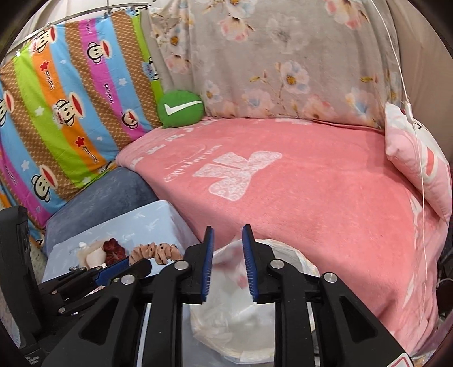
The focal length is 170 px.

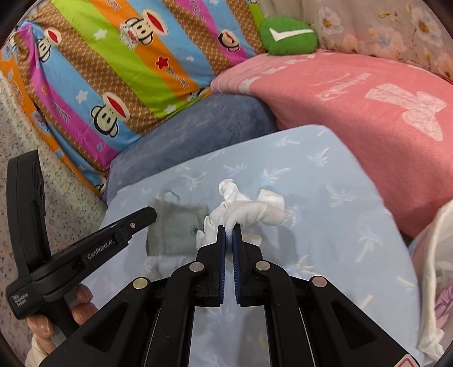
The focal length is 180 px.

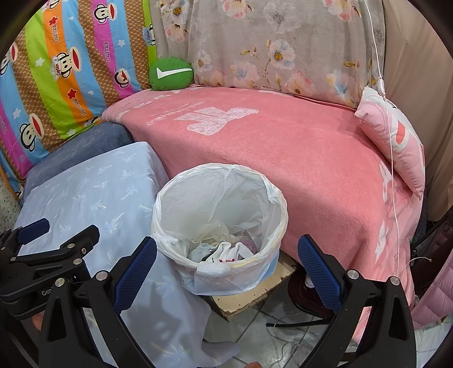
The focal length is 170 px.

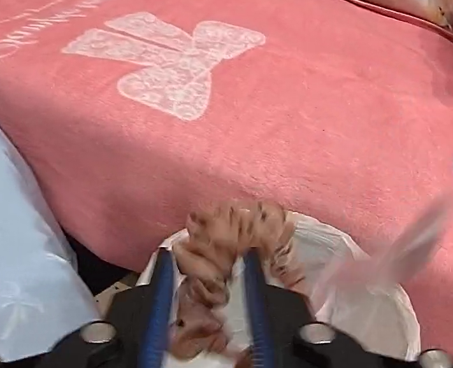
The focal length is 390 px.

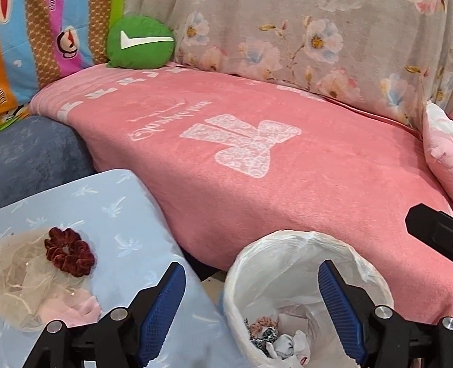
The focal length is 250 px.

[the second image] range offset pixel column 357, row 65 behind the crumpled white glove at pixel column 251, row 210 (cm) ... 31.5
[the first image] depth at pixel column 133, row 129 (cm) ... 104.8
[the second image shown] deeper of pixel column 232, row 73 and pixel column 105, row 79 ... pixel column 232, row 73
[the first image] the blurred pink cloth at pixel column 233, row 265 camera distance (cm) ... 37.6
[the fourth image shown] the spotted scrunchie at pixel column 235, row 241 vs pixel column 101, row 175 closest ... spotted scrunchie at pixel column 235, row 241
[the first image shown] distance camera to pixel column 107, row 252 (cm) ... 36.1
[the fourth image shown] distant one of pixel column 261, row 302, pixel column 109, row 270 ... pixel column 109, row 270
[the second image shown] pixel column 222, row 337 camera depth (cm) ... 15.7
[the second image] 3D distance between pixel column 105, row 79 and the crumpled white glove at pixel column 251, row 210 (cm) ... 89.3
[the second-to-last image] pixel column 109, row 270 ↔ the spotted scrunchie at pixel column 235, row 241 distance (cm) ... 44.4
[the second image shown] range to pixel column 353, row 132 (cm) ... 31.0
